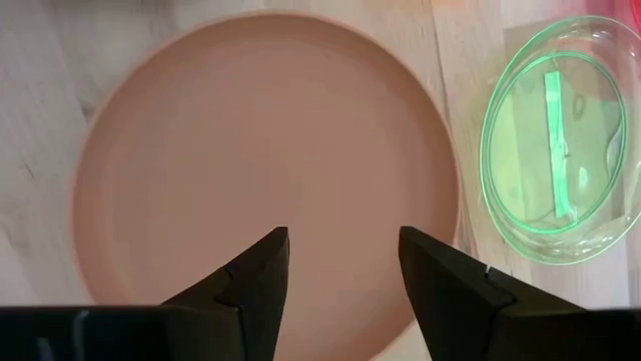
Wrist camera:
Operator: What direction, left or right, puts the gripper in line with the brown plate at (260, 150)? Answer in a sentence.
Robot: Relative to the gripper, the brown plate at (260, 150) is on the left.
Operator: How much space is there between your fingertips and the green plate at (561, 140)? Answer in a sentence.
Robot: The separation between the fingertips and the green plate at (561, 140) measures 191 mm.
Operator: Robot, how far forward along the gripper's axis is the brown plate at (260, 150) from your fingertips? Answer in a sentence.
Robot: Along where the gripper points, the separation between its tips and the brown plate at (260, 150) is 59 mm.
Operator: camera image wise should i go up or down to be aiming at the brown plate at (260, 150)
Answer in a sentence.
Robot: For the jaws to point directly at the brown plate at (260, 150), the camera frame direction is up.
